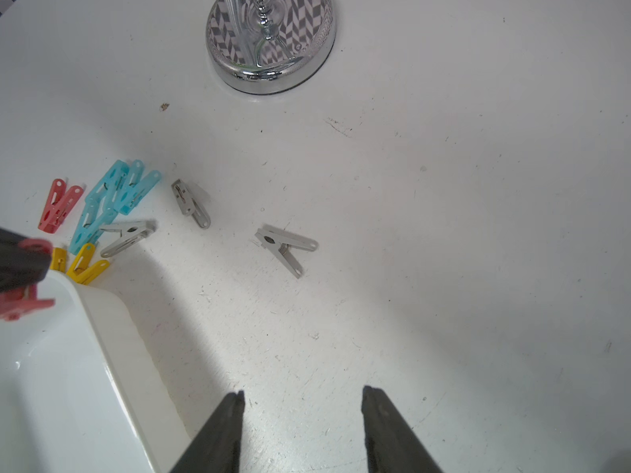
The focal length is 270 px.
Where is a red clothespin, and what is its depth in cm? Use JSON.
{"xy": [60, 203], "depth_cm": 29.2}
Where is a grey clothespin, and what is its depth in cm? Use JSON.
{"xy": [278, 242], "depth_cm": 25.4}
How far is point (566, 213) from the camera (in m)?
0.23
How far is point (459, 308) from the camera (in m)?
0.22
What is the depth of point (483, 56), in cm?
27.3
